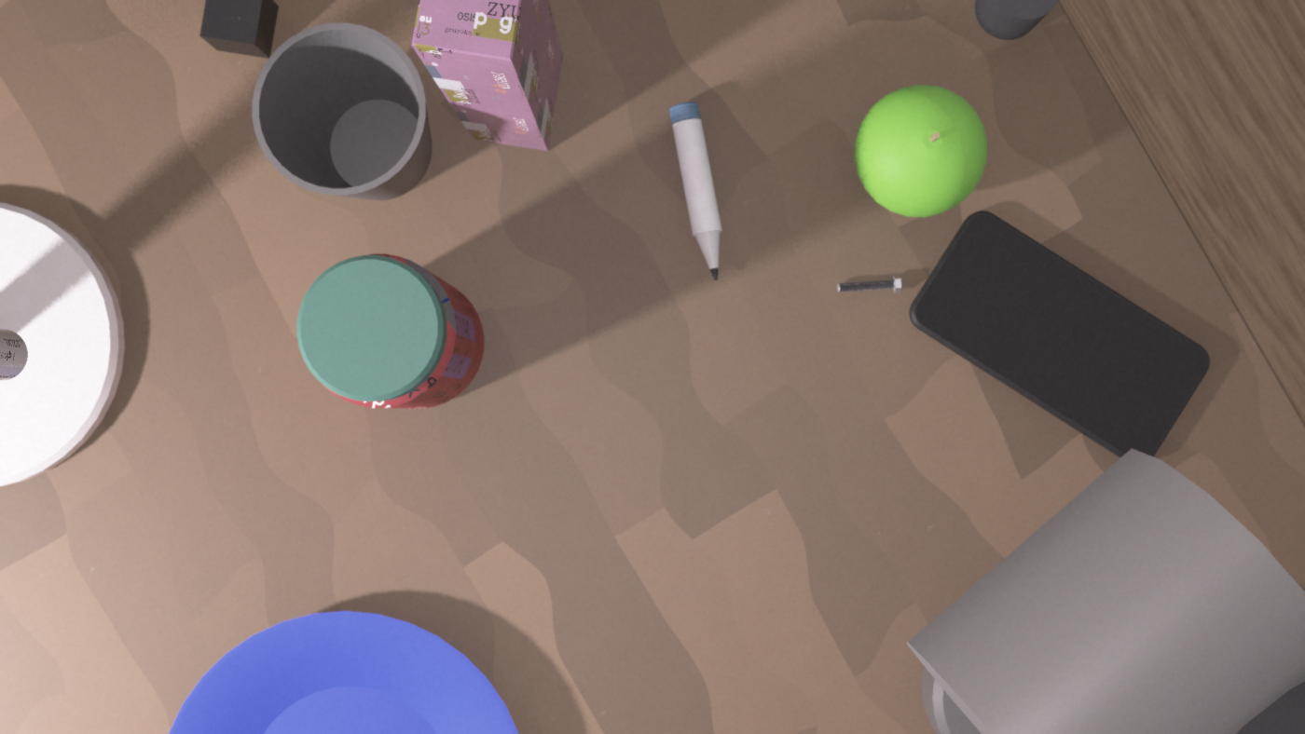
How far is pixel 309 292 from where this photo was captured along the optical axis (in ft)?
1.90

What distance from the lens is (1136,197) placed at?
2.316ft

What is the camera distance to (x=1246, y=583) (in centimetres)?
28.9

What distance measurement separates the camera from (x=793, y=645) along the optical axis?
0.70 m

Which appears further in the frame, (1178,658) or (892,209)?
(892,209)

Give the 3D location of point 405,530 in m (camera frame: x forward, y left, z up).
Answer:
(0.701, 0.124, -0.082)

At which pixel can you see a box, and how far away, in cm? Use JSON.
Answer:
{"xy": [494, 65], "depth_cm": 53.8}

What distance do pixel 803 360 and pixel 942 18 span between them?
0.617 ft

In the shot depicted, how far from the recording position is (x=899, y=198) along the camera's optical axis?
66.3 cm

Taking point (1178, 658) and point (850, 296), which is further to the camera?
point (850, 296)

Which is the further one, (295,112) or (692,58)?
(692,58)

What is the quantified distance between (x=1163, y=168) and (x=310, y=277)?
0.95 m

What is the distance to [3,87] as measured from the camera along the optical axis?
0.71m

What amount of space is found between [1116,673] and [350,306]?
1.227 ft

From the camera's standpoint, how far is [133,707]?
698mm

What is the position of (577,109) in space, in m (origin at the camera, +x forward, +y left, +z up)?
(0.708, 0.038, 0.130)

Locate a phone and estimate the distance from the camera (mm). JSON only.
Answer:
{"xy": [1059, 336], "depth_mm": 695}

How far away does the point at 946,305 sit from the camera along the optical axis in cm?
69.6
